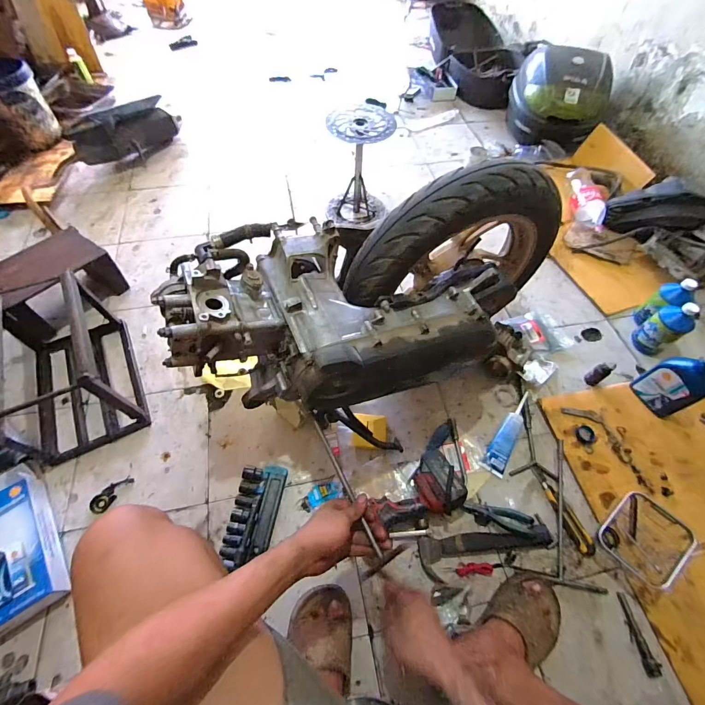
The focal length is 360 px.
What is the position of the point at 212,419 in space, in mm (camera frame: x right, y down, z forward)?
(-362, 173, 917)

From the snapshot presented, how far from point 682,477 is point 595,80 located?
1557 millimetres

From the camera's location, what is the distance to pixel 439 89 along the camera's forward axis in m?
2.006

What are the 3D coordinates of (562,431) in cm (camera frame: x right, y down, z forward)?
(54.6, 20.6, 92.2)

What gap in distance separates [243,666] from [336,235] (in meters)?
0.668

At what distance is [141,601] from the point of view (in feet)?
1.323

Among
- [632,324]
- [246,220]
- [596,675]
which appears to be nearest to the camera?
[596,675]

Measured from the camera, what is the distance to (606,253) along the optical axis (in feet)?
4.249

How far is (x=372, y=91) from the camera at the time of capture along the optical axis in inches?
80.81

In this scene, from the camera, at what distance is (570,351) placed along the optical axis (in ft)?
3.550

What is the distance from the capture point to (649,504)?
2.529 feet

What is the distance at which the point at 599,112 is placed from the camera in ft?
4.808

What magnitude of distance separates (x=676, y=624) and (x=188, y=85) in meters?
2.988

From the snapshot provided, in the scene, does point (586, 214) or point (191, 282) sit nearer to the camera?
point (191, 282)

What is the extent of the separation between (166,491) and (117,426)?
0.733ft

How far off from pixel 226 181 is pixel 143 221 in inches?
14.80

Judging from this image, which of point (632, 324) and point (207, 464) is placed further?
point (632, 324)

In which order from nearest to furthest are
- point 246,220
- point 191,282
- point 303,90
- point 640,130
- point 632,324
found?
point 191,282, point 632,324, point 246,220, point 640,130, point 303,90

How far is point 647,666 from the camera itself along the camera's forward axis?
705mm

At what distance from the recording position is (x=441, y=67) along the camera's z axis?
2066 mm

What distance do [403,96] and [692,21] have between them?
1226mm

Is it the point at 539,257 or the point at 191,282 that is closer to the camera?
the point at 191,282

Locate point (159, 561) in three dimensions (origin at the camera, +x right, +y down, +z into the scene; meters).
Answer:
(-0.235, 0.254, 0.432)
